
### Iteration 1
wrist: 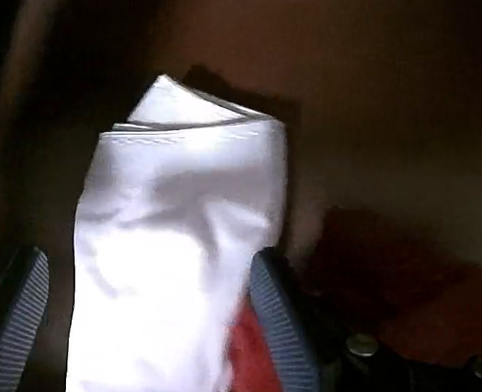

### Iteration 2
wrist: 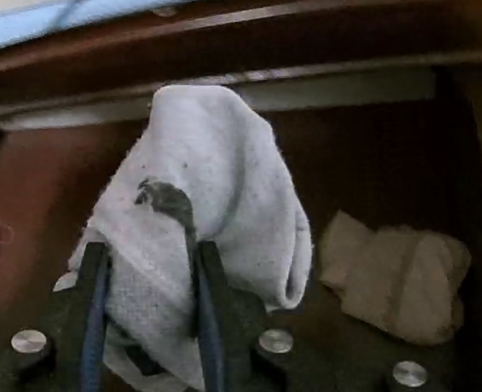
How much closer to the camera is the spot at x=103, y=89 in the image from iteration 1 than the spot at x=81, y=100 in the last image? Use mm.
33 mm
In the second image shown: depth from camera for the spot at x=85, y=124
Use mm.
about 367 mm
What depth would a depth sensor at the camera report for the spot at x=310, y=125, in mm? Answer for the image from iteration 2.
about 302 mm
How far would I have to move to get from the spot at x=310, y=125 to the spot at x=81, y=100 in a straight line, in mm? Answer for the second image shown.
about 154 mm
